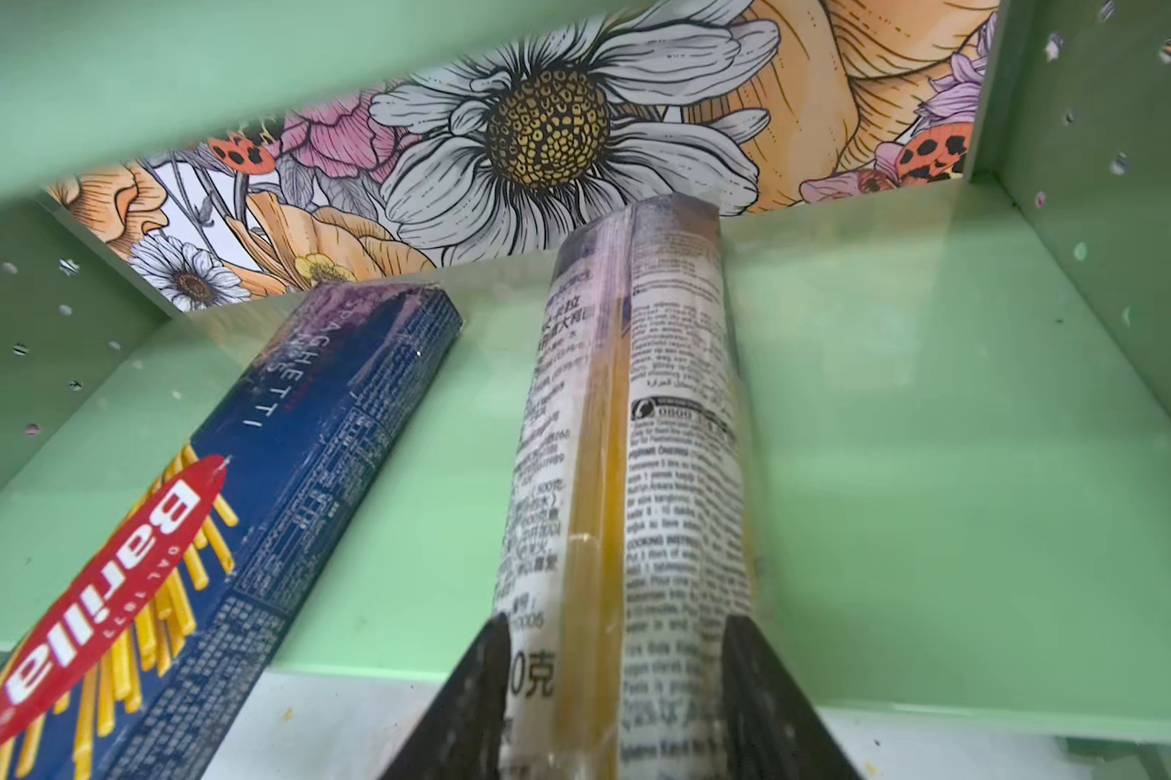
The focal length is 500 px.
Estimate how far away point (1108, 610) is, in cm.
11.5
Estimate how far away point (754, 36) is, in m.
0.319
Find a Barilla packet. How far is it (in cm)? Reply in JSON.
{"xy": [117, 694], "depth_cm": 13.3}
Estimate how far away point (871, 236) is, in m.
0.213
